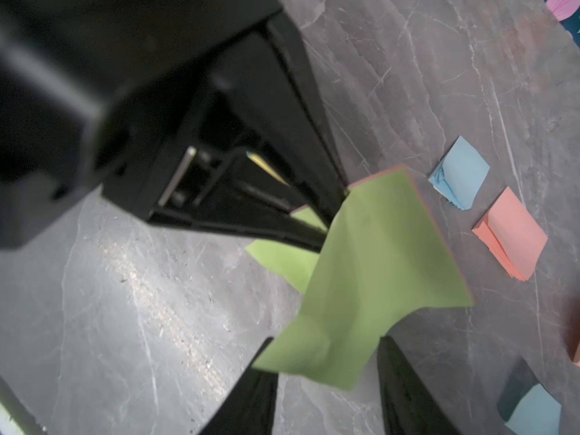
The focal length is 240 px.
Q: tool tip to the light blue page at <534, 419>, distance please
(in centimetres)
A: around 30.5 centimetres
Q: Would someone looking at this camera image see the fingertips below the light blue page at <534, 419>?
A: no
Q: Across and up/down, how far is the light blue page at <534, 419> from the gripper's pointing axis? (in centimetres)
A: right by 21.6 centimetres, down by 20.2 centimetres
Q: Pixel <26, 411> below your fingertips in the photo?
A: yes
